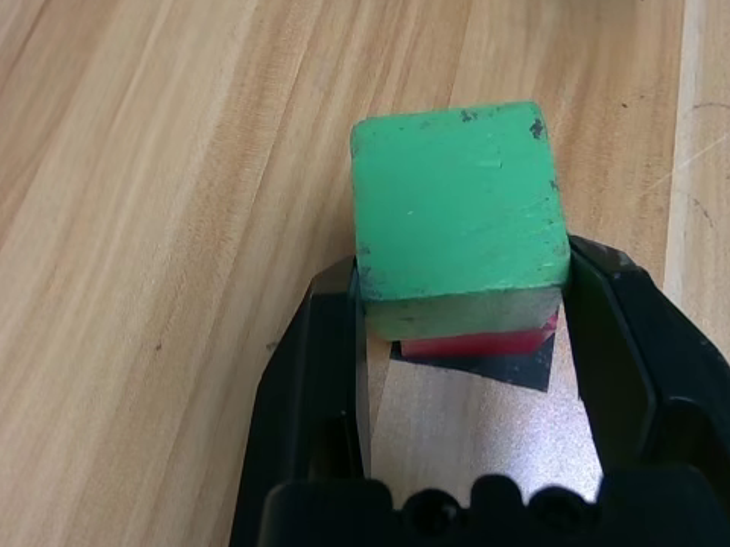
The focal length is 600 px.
Before the grasp: does the green block fit within a 0.06 m grip aperture? Answer yes or no.
=> yes
How far is the green block from me, looking through this camera? Tell me briefly.
=> From where the picture was taken, the green block is about 0.12 m away.
